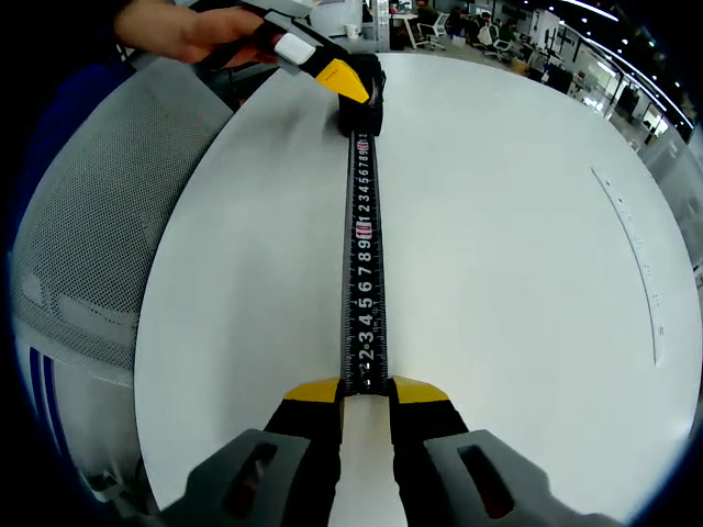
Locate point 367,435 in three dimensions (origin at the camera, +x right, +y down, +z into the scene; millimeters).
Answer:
(4, 97, 112)

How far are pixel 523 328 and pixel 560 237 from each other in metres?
0.10

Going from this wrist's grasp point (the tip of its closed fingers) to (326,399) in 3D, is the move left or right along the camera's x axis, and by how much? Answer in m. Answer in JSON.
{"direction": "left", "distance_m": 0.018}

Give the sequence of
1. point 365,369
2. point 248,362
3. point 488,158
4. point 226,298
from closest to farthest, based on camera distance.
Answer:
1. point 365,369
2. point 248,362
3. point 226,298
4. point 488,158

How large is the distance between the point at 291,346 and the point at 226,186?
18.2 cm

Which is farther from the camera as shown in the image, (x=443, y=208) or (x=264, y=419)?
(x=443, y=208)

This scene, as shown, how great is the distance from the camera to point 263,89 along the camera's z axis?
33.4 centimetres

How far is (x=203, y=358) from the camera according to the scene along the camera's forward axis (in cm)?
13.6

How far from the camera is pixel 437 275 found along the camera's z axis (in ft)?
0.49

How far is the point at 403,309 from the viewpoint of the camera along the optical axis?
5.65 inches

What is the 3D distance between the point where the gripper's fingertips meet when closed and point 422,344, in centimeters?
3.8

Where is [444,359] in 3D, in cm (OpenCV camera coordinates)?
(5.1, 5.5, 12.9)

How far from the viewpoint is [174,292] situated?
0.526ft

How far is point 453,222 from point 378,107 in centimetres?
13.5

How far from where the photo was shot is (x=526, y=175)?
18.7cm

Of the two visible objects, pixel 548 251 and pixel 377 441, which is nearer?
pixel 377 441

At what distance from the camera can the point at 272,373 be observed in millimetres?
131

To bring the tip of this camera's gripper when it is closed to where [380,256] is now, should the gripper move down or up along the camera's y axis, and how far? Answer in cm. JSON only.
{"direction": "up", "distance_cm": 6.9}

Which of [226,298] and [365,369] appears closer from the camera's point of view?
[365,369]

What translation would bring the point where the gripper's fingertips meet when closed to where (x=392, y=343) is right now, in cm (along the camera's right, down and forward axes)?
(1.5, -1.7, 1.0)

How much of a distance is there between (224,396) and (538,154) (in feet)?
1.33

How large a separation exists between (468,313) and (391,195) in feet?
0.35

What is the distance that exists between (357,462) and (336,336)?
84 millimetres

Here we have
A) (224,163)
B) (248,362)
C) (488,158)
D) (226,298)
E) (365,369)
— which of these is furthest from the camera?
(224,163)

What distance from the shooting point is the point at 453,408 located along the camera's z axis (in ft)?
0.24

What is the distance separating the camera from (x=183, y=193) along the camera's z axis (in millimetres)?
213

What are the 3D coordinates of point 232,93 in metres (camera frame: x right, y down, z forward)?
(-0.722, -0.985, 0.876)
